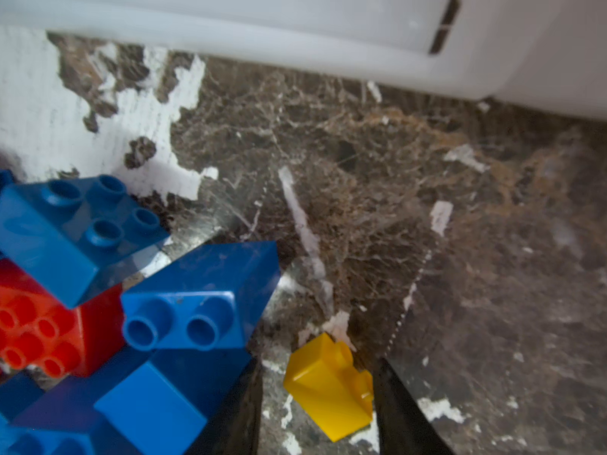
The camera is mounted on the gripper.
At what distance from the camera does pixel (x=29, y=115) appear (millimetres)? 102
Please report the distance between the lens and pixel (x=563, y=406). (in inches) 3.9
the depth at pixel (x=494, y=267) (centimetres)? 8.9
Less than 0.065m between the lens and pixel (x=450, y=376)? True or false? false
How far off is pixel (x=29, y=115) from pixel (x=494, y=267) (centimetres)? 18.2
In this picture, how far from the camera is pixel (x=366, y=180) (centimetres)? 8.9
